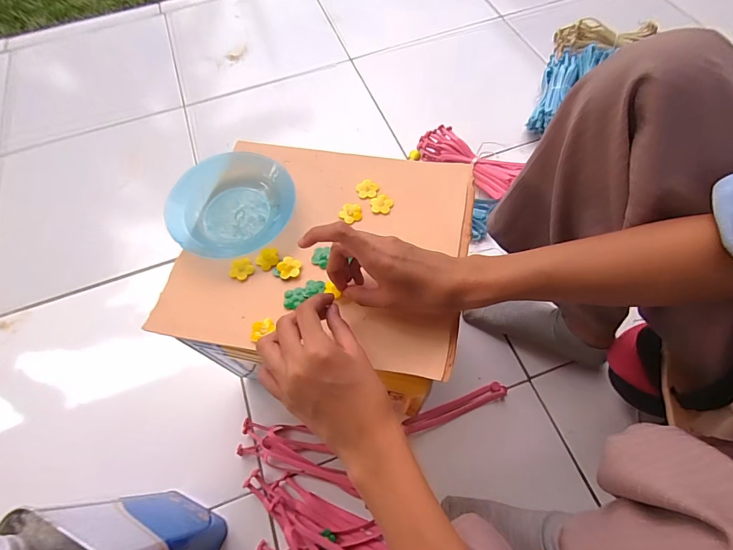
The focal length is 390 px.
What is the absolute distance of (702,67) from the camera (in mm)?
268

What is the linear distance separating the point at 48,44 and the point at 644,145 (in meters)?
1.322

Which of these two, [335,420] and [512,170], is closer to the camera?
[335,420]

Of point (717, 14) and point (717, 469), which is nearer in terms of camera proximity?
point (717, 469)

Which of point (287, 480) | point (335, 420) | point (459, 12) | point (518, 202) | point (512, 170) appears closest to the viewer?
point (335, 420)

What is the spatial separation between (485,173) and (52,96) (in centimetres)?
119.9

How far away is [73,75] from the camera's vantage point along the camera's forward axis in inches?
41.34

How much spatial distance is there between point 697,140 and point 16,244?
1.044 meters

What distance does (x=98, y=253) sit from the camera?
0.863 metres

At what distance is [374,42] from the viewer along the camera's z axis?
46.76 inches

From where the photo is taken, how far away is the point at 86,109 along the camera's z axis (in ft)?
3.701

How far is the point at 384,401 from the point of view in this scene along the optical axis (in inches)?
10.83

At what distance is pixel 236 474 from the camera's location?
52.9 cm

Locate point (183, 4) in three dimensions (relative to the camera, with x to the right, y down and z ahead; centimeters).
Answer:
(-47.9, -70.9, 100.9)

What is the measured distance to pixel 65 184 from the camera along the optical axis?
2.627 feet

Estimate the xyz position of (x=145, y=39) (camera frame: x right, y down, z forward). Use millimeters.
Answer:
(-584, -621, 1018)

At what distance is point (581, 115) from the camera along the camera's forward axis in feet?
1.094

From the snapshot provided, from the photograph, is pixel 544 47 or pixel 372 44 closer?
pixel 544 47

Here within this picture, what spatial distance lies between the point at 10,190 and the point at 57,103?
508 mm

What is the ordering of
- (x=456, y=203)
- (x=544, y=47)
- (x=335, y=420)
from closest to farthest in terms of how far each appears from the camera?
1. (x=335, y=420)
2. (x=456, y=203)
3. (x=544, y=47)

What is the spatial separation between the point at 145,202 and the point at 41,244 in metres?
0.215

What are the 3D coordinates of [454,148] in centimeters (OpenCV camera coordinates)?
(15.8, -22.7, 69.5)

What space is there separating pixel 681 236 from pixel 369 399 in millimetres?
259
